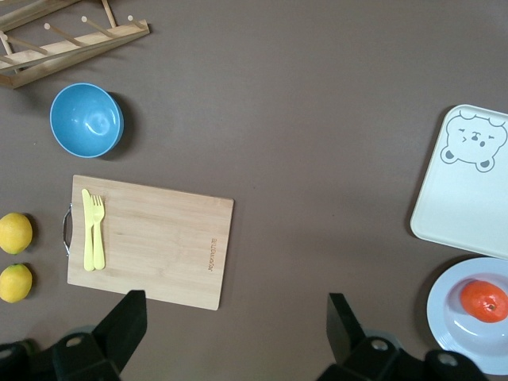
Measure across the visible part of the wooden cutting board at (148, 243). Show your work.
Real span: about 32.5 cm
Endpoints: (72, 231), (225, 255)
Span in pixels = sqrt((225 - 72)^2 + (255 - 231)^2) = 155 px
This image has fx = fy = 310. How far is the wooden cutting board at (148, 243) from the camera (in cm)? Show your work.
Distance from the camera = focal length * real span / span in pixels = 310 * 32.5 / 155 = 65.0 cm
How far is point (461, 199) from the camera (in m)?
0.59
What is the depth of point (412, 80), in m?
0.57
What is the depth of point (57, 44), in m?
0.54
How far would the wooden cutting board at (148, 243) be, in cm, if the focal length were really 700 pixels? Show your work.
Distance from the camera = focal length * real span / span in pixels = 700 * 32.5 / 155 = 146.8 cm
